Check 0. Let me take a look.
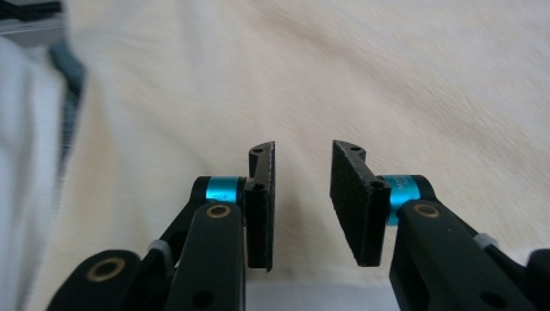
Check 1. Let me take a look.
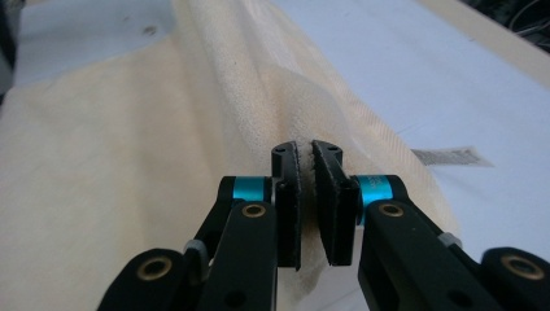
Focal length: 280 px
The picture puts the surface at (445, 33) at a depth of 12.9 inches.
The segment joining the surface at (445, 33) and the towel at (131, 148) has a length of 14.5 inches.
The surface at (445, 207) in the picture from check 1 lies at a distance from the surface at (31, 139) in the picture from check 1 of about 15.1 inches.
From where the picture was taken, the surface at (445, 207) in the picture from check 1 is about 8.2 inches away.
